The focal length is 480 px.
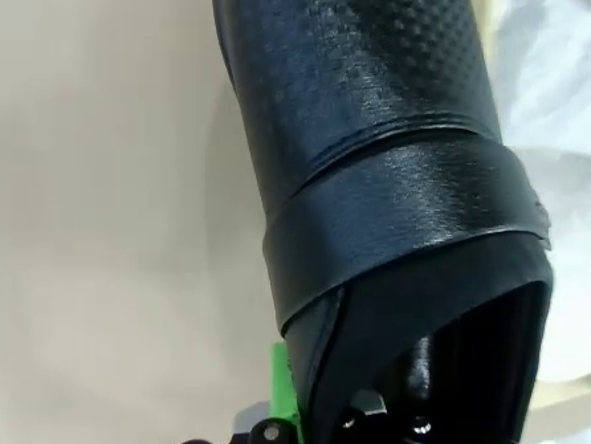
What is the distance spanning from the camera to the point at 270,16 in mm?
104

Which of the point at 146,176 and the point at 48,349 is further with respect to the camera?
the point at 48,349

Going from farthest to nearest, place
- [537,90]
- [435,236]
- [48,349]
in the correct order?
[48,349]
[537,90]
[435,236]

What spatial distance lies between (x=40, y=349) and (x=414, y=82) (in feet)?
1.30

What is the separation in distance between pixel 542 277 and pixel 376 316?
1.49 inches

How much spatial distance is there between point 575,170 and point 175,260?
305mm

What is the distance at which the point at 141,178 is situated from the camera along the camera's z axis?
1.088ft

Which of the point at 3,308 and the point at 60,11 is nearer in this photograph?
the point at 60,11

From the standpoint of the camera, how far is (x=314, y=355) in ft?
0.31

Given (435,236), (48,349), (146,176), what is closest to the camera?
(435,236)

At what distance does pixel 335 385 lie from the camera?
3.63 inches

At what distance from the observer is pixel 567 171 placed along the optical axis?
0.30 meters

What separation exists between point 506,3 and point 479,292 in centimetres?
23.0

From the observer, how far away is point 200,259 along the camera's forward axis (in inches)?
14.40

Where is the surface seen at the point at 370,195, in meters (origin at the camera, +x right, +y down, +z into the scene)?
(0.014, -0.005, 0.091)

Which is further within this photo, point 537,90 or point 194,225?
point 194,225

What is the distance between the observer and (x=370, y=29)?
0.10 m

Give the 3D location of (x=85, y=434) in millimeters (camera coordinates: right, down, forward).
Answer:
(-208, 215, 420)

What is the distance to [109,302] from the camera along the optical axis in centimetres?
36.7

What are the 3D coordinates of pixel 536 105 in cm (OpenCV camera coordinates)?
(15.2, -7.2, 27.2)

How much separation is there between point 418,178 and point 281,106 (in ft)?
0.11

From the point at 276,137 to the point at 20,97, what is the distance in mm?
273

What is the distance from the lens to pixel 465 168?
92 millimetres
